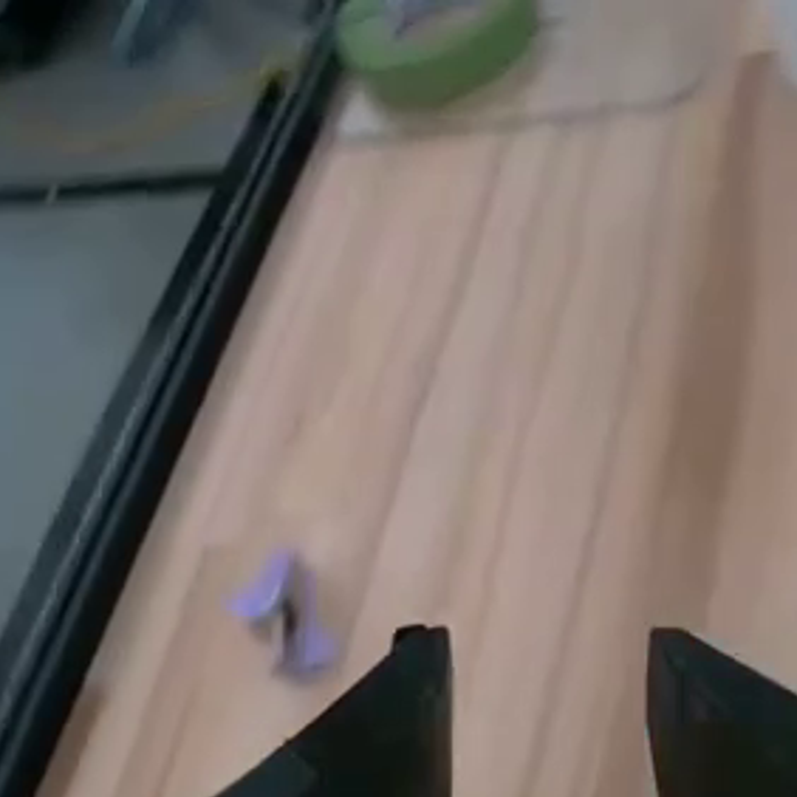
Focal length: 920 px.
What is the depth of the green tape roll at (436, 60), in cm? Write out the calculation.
True size: about 10.6 cm
Edges: (343, 55), (521, 55)
Size in the image = 521 - 343 = 178 px
Depth = focal length * true size / size in the image = 920 * 10.6 / 178 = 54.8 cm
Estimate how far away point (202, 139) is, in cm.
216.6
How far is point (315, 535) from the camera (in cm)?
41.8
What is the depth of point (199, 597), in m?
0.425
